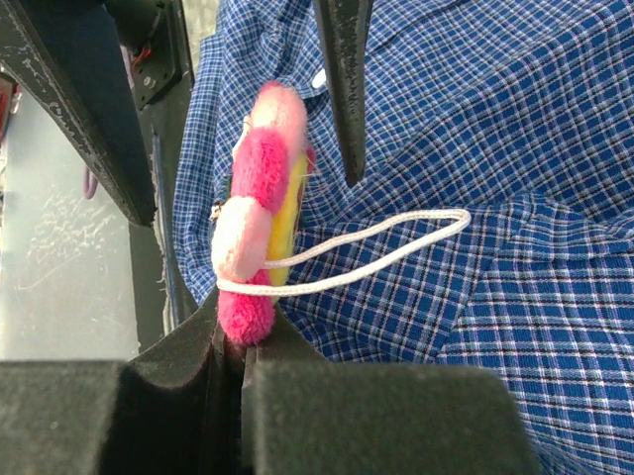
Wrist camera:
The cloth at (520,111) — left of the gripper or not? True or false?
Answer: false
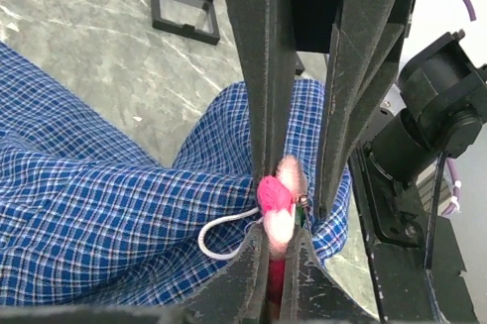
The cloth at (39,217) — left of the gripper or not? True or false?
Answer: true
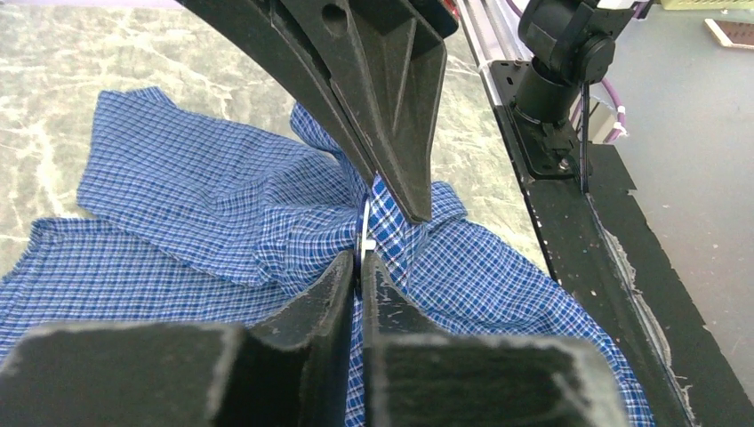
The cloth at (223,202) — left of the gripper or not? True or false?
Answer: true
